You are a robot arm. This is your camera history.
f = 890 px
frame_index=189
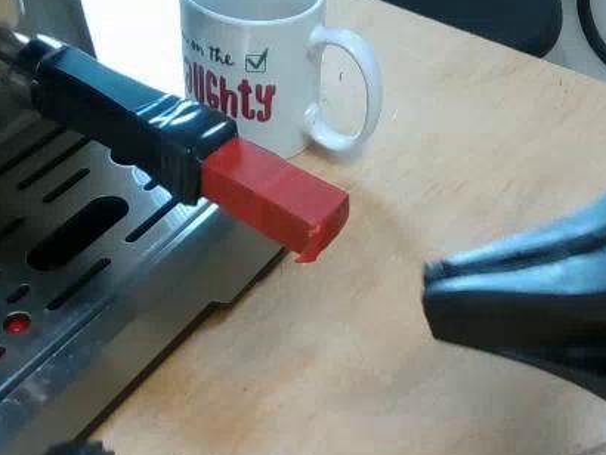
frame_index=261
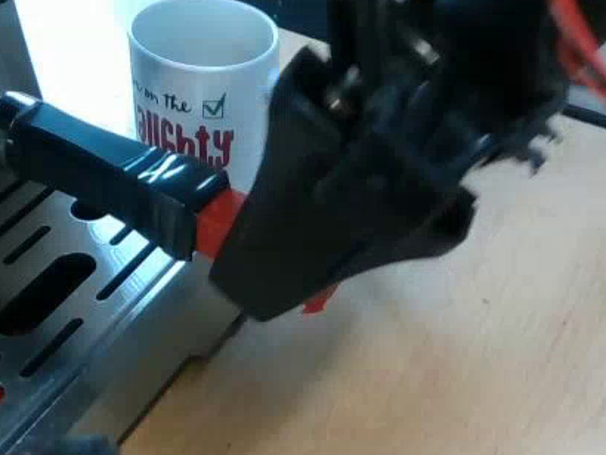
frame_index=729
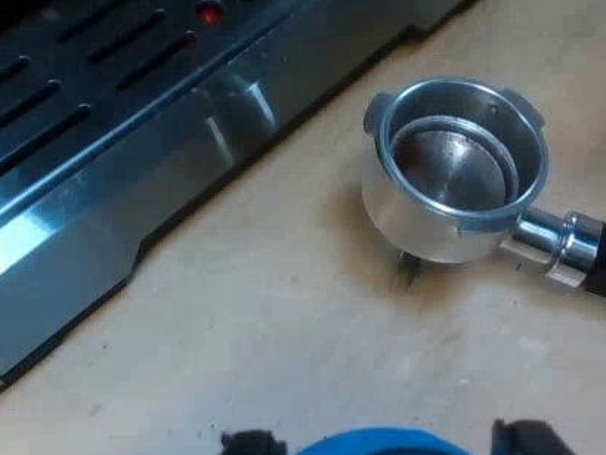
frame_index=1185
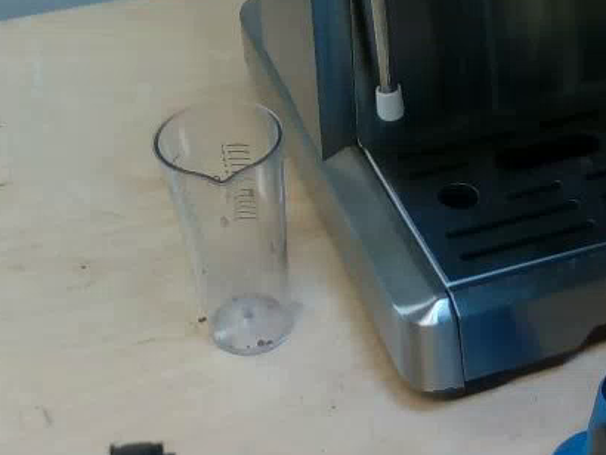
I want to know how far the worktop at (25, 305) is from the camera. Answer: About 46.6 centimeters
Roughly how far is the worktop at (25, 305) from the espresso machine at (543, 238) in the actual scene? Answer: About 26.0 centimeters
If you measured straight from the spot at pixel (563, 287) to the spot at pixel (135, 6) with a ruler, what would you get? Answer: About 44.6 centimeters
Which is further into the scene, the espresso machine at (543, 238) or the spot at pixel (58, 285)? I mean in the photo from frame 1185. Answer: The spot at pixel (58, 285)
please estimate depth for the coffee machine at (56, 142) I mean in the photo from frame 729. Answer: About 30.3 centimeters
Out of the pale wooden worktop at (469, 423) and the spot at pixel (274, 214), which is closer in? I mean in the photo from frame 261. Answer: The spot at pixel (274, 214)
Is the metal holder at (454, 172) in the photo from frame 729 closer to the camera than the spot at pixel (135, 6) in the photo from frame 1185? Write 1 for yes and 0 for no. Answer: 1
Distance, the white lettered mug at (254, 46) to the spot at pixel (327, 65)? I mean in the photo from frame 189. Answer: About 15.0 centimeters
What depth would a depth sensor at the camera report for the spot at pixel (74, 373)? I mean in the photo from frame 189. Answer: About 35.8 centimeters
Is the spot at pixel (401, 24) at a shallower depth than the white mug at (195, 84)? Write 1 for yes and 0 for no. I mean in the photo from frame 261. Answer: 1
